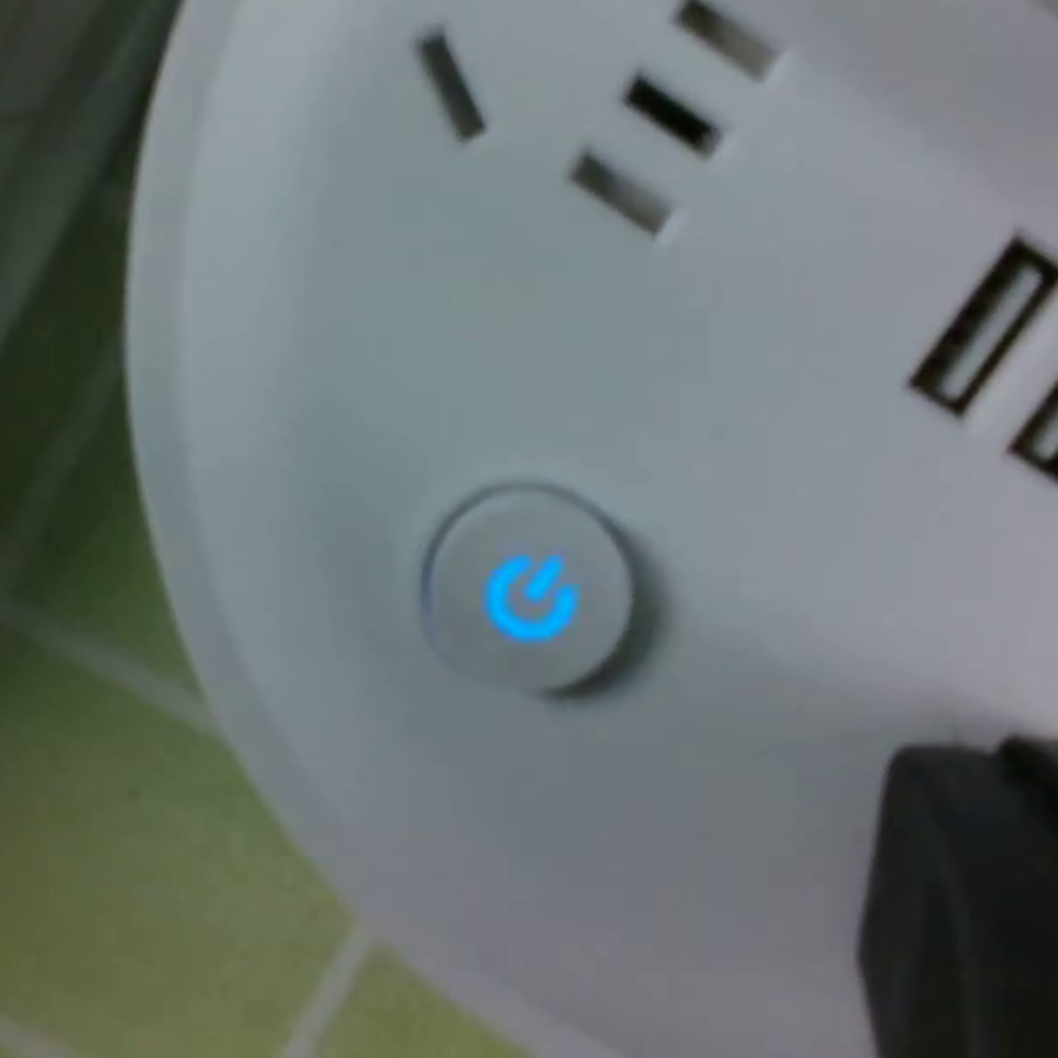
A gripper closing on the round button needs an opening of about 1.5cm.
